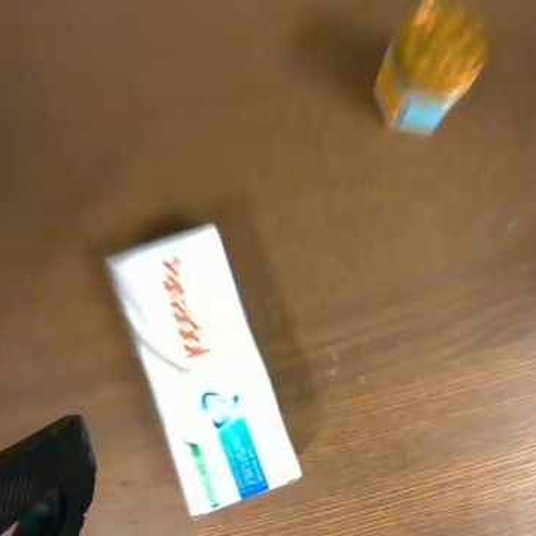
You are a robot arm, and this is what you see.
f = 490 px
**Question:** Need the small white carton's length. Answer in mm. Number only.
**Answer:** 122

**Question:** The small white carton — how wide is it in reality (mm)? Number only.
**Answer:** 51

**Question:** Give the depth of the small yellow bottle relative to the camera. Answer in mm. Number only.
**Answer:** 209

